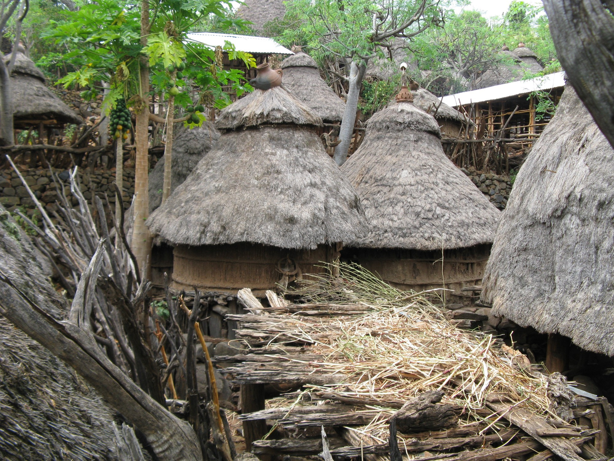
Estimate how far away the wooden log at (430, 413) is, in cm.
233.0
